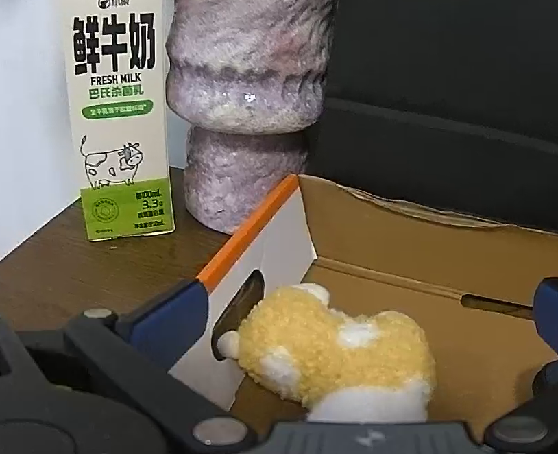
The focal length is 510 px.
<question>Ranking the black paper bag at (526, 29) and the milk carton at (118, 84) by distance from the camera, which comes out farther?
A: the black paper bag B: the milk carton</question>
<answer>B</answer>
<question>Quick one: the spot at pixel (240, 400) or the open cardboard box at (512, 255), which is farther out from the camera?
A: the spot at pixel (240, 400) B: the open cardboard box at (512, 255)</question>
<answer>B</answer>
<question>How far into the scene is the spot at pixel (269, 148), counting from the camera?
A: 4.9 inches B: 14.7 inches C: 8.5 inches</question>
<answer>B</answer>
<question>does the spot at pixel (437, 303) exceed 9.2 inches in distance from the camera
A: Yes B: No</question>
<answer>A</answer>
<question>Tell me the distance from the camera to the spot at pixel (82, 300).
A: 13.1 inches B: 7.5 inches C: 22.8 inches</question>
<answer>A</answer>
